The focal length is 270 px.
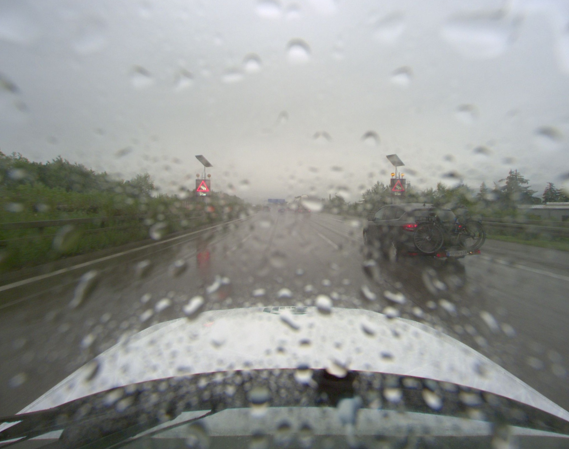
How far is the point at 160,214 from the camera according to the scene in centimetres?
1425

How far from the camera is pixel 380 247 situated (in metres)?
8.53

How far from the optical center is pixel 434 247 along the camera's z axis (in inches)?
234

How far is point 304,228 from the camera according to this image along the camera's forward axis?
53049 mm

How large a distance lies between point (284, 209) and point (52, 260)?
4625cm

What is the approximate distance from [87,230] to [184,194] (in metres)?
16.9

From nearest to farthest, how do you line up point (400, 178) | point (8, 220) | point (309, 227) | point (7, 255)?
point (7, 255) < point (8, 220) < point (400, 178) < point (309, 227)

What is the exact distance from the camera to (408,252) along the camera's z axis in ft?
22.5

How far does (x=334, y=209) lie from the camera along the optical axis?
50.7 metres

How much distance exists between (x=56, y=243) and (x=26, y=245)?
798mm

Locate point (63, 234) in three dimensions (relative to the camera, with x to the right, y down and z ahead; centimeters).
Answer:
(-660, 27, 807)

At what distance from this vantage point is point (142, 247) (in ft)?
34.9

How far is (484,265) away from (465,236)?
67 cm

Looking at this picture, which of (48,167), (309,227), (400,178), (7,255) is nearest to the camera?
(7,255)

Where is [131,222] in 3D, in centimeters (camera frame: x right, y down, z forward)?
(-681, -14, 1201)

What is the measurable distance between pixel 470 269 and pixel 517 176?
92.0 m

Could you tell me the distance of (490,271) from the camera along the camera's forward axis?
5600mm

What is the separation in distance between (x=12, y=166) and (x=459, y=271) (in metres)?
41.8

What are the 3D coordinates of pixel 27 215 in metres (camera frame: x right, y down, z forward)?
(-7.49, -0.29, 7.85)

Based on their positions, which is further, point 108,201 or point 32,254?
point 108,201

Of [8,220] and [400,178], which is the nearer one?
[8,220]

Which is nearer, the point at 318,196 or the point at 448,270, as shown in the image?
the point at 448,270

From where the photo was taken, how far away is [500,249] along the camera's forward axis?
560cm
